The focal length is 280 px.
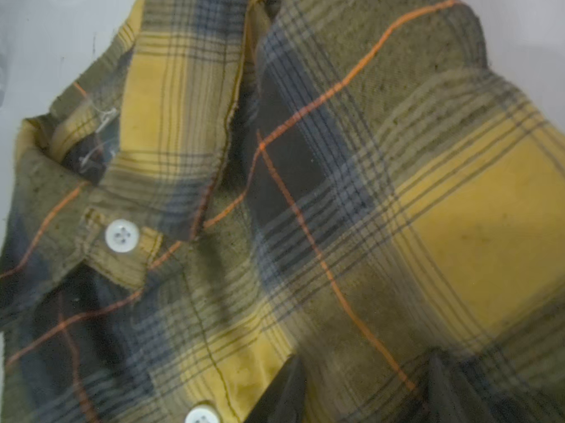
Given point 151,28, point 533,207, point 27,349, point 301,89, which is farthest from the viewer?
point 27,349

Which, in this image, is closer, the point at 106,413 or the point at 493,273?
the point at 493,273

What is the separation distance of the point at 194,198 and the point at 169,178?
0.012 metres

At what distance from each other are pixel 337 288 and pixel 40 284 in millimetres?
130

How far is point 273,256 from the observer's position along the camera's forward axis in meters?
0.099

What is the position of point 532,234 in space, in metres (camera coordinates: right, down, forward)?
(0.066, 0.006, 0.063)

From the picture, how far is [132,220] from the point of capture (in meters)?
0.121

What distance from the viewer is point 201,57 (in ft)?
0.360

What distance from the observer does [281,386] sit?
0.080 m

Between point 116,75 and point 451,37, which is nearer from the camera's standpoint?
point 451,37

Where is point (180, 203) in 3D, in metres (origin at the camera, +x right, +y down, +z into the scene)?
(-0.036, -0.003, 0.116)

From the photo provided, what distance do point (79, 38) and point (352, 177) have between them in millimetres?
243

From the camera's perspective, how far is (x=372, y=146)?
0.081m

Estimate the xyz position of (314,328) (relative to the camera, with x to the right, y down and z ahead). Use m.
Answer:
(0.011, 0.035, 0.092)

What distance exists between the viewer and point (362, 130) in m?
0.083

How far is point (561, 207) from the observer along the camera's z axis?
0.197 ft

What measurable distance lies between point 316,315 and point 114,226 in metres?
0.084

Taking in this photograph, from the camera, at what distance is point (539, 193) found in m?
0.062

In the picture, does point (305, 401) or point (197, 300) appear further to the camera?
point (197, 300)

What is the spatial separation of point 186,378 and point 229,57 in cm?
11.2

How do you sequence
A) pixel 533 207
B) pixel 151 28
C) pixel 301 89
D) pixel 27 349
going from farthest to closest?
1. pixel 27 349
2. pixel 151 28
3. pixel 301 89
4. pixel 533 207

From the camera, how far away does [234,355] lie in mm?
108

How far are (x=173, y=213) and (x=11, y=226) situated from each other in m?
0.088
